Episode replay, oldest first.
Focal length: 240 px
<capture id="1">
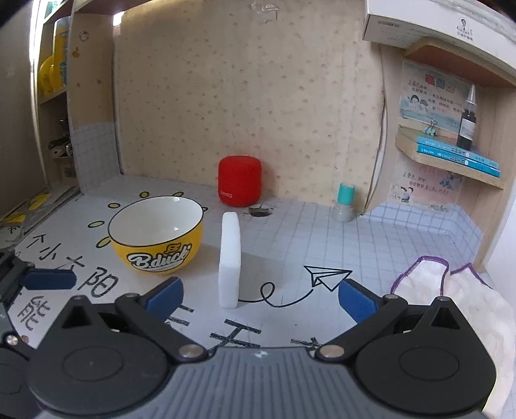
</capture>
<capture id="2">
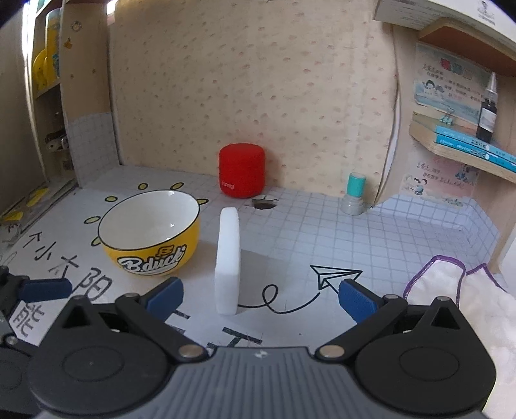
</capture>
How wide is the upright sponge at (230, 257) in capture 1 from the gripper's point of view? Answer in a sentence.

A gripper closing on the upright sponge at (230, 257) in capture 1 needs an opening of about 2.0cm.

